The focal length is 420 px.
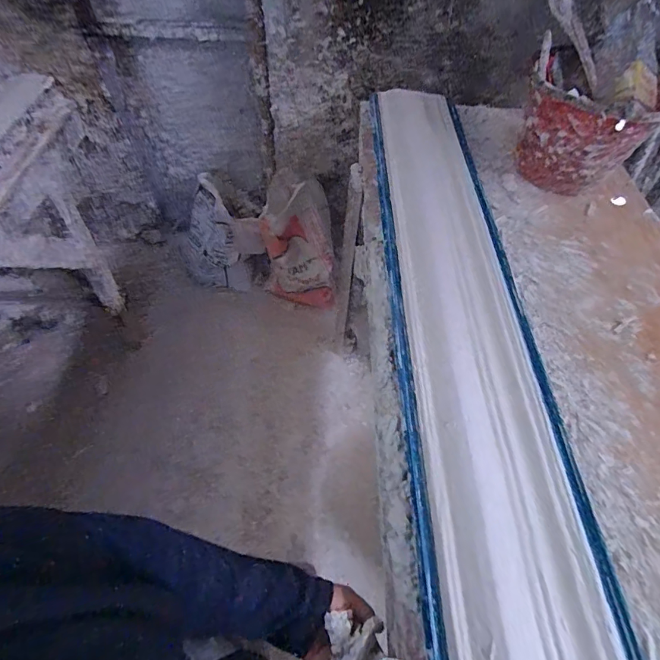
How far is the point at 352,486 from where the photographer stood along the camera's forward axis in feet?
4.598

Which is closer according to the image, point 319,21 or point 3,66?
point 319,21

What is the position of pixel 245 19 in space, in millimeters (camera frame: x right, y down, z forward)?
(-233, -863, 1165)

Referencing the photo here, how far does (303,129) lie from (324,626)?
4.378 ft

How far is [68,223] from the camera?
1135mm

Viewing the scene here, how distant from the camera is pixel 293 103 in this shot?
4.268 ft

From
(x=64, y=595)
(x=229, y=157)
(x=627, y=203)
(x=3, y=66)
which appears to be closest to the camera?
(x=64, y=595)

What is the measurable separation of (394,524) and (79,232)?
1145mm

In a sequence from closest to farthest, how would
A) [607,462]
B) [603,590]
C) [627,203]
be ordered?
[603,590] < [607,462] < [627,203]

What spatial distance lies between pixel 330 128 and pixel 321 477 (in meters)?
1.126

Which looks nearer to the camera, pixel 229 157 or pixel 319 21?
pixel 319 21

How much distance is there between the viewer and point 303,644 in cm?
46.1

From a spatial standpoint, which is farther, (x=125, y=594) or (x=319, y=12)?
(x=319, y=12)

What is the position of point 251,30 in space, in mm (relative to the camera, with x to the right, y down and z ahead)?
(-226, -865, 1208)

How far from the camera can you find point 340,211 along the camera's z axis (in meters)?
1.535

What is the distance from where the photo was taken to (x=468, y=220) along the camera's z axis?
73.5 cm

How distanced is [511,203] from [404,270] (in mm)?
380

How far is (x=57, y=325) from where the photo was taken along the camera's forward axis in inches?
66.21

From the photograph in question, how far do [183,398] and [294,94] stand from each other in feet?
3.613

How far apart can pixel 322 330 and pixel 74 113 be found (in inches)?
39.71

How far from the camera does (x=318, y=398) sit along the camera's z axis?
1521 millimetres

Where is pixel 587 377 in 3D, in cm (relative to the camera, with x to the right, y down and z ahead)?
(39.4, 7.3, 64.1)

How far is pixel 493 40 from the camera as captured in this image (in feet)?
3.890
